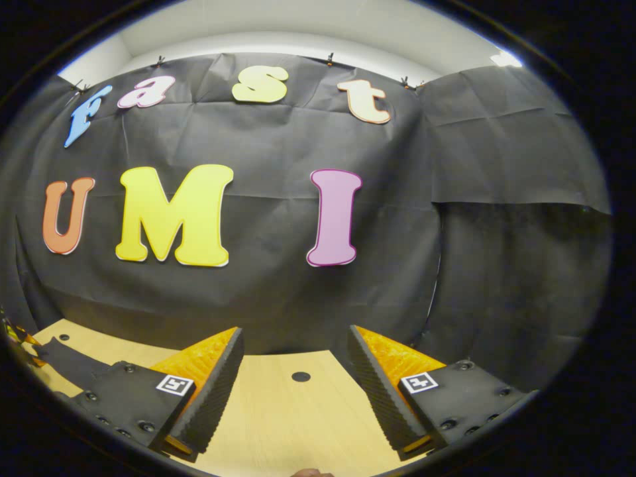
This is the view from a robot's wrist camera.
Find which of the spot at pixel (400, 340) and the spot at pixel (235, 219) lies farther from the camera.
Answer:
The spot at pixel (400, 340)
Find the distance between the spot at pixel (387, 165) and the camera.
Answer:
Around 68.2 centimeters
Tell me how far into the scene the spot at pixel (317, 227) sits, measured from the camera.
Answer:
Around 59.8 centimeters
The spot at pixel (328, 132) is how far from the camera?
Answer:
Around 63.6 centimeters
